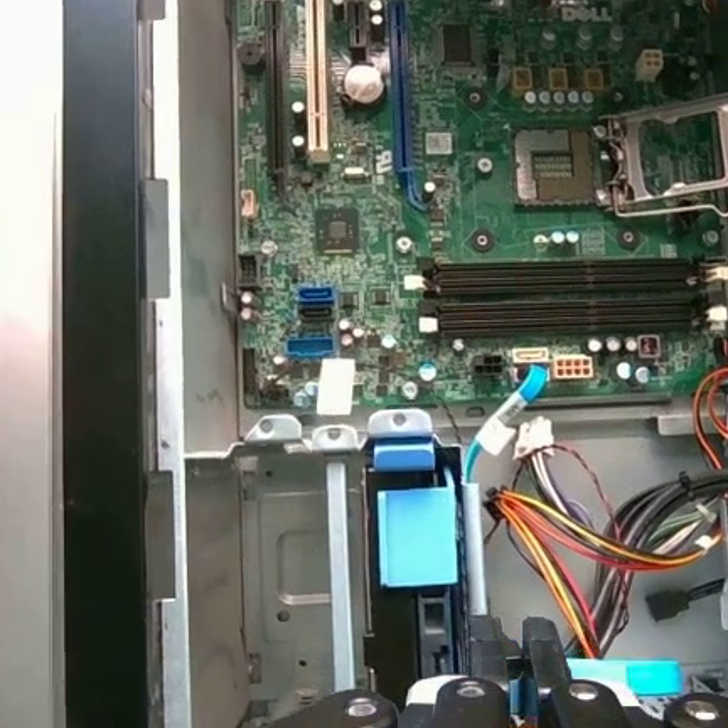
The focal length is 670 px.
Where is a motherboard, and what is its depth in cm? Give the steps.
Location: (438, 128)
Edges: (239, 194), (691, 192)
Size in pixels = √((691 − 239)² + (194 − 192)²) = 452 px
Physical size ≈ 22.4 cm
Distance from the camera = focal length × physical size / size in pixels = 670 × 22.4 / 452 = 33.2 cm
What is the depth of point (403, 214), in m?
0.34
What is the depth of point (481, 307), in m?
0.33
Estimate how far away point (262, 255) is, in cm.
32.9
